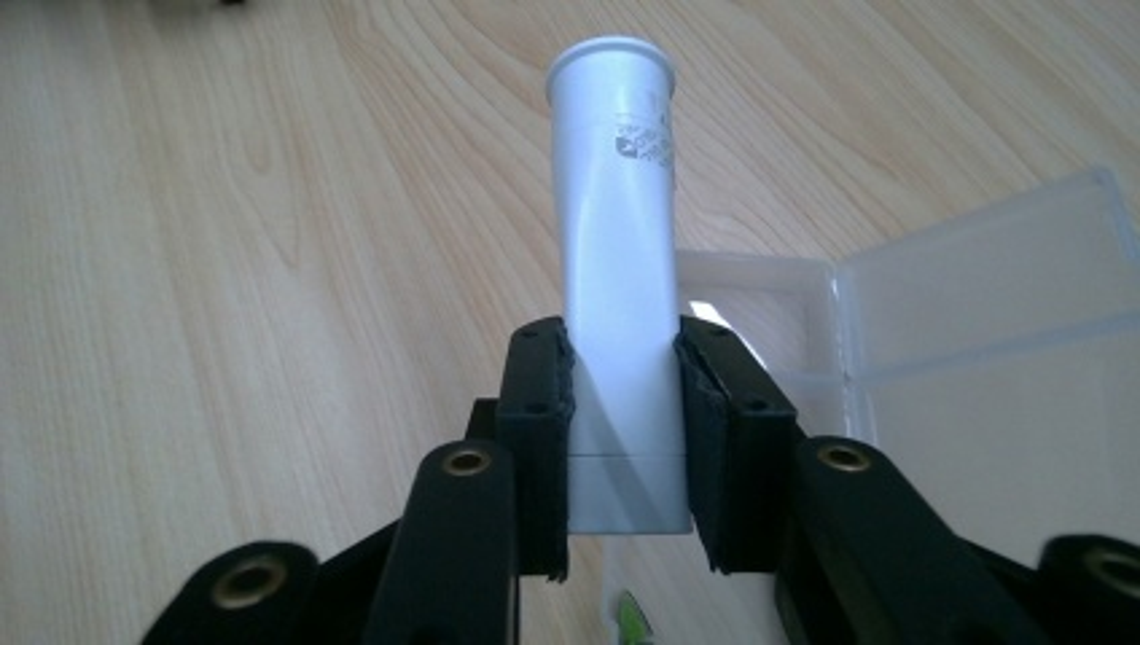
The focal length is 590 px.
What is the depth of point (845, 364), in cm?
20.4
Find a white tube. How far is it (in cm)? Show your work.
Pixel: (611, 73)
Edge pixels: (608, 38), (626, 529)
Apparent size = √((626 - 608)² + (529 - 38)²) = 491 px
Actual size ≈ 7.2 cm
Distance from the camera = focal length · actual size / apparent size = 590 · 7.2 / 491 = 8.7 cm
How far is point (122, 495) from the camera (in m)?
0.182
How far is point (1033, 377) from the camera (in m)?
0.149
